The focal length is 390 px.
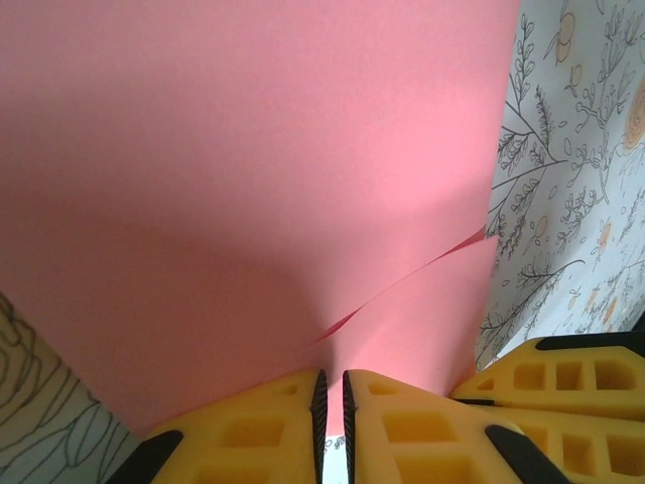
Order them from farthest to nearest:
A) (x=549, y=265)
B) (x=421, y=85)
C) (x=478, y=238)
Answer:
(x=549, y=265)
(x=478, y=238)
(x=421, y=85)

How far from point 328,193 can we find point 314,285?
0.066 feet

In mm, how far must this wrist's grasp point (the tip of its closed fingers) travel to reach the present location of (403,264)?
35

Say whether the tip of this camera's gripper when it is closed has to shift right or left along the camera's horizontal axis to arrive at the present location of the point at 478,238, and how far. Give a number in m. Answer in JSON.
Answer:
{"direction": "right", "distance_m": 0.046}

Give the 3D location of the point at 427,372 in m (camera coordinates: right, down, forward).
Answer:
(0.032, 0.041, 0.123)

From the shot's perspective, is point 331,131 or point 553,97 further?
point 553,97

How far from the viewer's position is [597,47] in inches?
5.37

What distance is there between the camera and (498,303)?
0.15 m

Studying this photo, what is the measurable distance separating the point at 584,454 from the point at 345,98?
0.12 m

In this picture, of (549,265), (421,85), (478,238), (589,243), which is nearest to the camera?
(421,85)

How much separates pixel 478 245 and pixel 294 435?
0.285 ft

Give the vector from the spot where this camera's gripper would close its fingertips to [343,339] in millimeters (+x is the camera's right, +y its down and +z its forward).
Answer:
(2, -11, 2)

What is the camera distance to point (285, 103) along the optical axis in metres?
0.07

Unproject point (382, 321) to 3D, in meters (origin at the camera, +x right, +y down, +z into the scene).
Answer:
(0.015, 0.021, 0.103)

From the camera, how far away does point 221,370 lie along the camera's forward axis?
7.4cm

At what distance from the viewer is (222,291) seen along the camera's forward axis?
0.227ft

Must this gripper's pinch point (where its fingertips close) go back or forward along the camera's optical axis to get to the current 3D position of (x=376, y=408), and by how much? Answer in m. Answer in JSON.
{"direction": "back", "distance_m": 0.024}

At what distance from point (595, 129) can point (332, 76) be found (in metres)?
0.14

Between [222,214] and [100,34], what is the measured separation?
0.03 metres

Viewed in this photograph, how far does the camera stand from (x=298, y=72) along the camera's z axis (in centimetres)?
6.6

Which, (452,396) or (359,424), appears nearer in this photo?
(359,424)

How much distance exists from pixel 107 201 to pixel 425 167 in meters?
0.07

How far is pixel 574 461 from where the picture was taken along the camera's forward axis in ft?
0.36

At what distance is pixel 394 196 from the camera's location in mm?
92

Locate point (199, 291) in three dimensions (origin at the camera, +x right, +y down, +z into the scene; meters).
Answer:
(-0.021, 0.008, 0.066)

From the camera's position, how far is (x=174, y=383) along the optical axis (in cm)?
6.9

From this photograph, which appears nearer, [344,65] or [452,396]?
[344,65]
